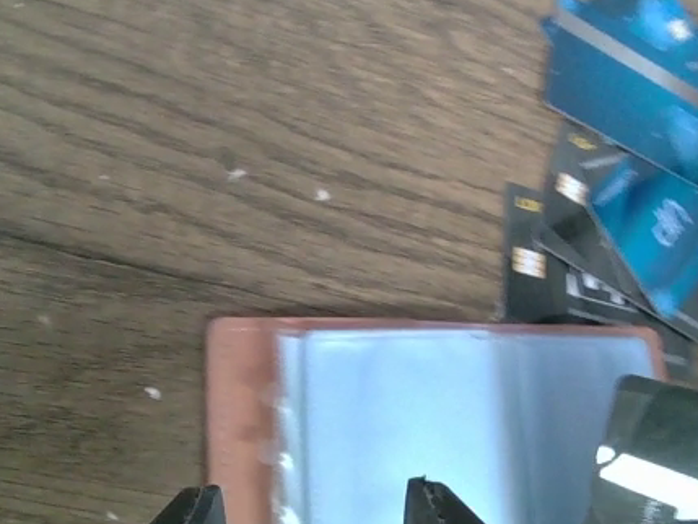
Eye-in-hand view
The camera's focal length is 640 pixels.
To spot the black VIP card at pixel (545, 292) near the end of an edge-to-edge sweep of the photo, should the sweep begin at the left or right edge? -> left
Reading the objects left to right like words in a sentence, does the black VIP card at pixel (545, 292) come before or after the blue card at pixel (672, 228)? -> before
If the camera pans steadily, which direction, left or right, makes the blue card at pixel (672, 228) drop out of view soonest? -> left
